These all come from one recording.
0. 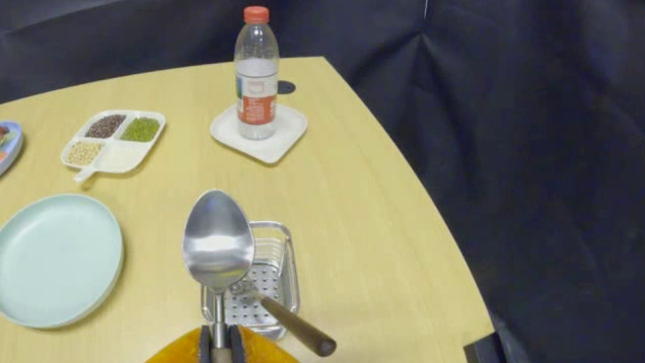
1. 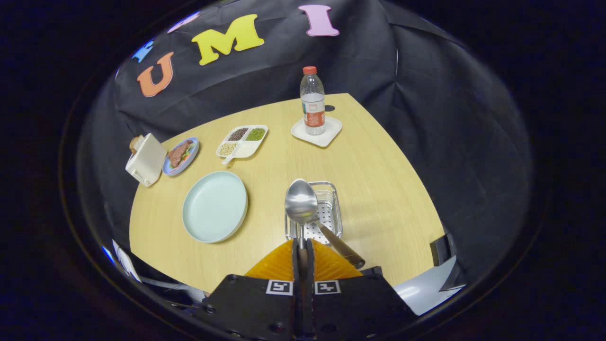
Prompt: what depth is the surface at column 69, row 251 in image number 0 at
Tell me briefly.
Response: 0.307 meters from the camera.

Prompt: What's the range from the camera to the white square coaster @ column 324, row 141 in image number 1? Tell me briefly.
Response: It's about 0.423 meters away.

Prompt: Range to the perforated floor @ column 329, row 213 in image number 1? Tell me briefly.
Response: Approximately 0.286 meters.

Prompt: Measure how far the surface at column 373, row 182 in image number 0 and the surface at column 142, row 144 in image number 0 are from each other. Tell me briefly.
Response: Just about 0.366 meters.

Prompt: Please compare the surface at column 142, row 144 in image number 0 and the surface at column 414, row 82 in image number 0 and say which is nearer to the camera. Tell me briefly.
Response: It looks like the surface at column 142, row 144 in image number 0 is nearer.

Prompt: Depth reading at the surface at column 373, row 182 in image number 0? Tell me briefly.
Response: 0.481 meters, roughly.

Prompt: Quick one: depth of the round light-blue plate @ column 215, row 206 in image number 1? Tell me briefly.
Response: The round light-blue plate @ column 215, row 206 in image number 1 sits about 0.327 meters away.

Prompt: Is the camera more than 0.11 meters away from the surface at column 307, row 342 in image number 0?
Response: yep

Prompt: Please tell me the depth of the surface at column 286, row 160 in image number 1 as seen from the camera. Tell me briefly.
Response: 0.403 meters or so.

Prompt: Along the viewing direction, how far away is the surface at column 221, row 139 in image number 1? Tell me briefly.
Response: 0.515 meters, roughly.

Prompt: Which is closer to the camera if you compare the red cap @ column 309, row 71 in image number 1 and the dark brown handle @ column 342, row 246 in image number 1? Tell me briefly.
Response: I'd say the dark brown handle.

